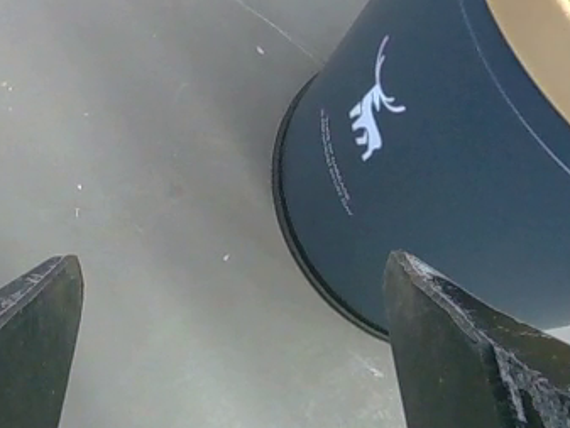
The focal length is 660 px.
What's the depth of the spot at (269, 227) in this frame? Use a full sentence.
Answer: The spot at (269, 227) appears at a camera distance of 0.452 meters.
Please tell me the depth of the spot at (263, 269) as seen from the camera. Use a full sentence.
Answer: The camera is separated from the spot at (263, 269) by 0.442 meters.
Between the spot at (462, 0) and the spot at (60, 312), what's the distance? Use a full sentence.
Answer: A straight line from the spot at (462, 0) to the spot at (60, 312) would be 0.181 meters long.
Give the 3D distance separating the spot at (567, 163) and the spot at (263, 269). Use a full sentence.
Answer: The estimated distance from the spot at (263, 269) to the spot at (567, 163) is 0.246 meters.
So how far away from us is the spot at (462, 0) in this picture? Use a full sentence.
Answer: From the viewpoint of this photo, the spot at (462, 0) is 0.239 meters away.
Tell me the distance from the viewpoint to the spot at (153, 369). Use a full sentence.
Answer: The spot at (153, 369) appears at a camera distance of 0.405 meters.
